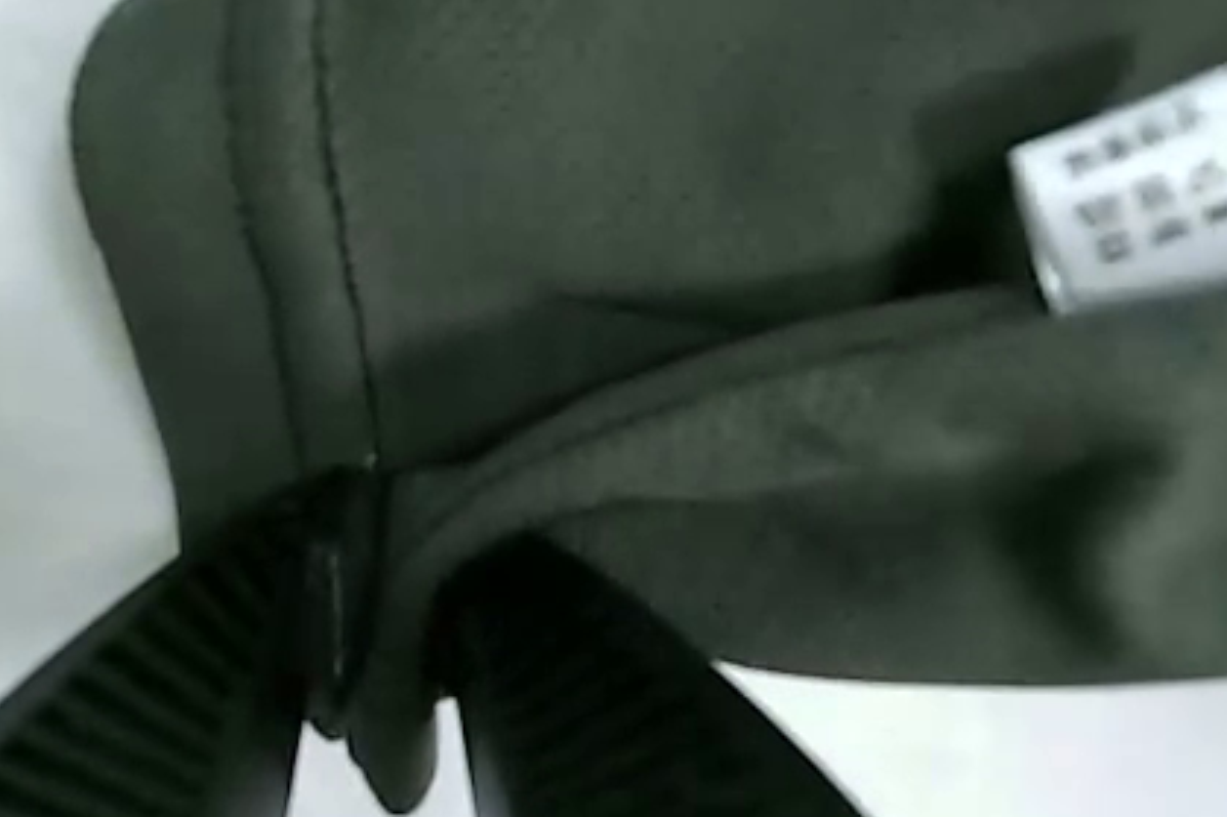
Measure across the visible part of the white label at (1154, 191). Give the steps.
Physical size ≈ 1.6 cm
Edge pixels: (1132, 104), (1179, 291)
Size in the image = √((1179 − 1132)² + (291 − 104)²) = 193 px
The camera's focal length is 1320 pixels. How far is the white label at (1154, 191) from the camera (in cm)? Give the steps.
Distance = focal length × physical size / size in the image = 1320 × 1.6 / 193 = 10.9 cm
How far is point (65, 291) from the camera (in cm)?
11.7
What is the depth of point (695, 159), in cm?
10.7
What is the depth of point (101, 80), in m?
0.108
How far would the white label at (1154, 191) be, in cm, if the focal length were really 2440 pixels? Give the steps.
Distance = focal length × physical size / size in the image = 2440 × 1.6 / 193 = 20.2 cm
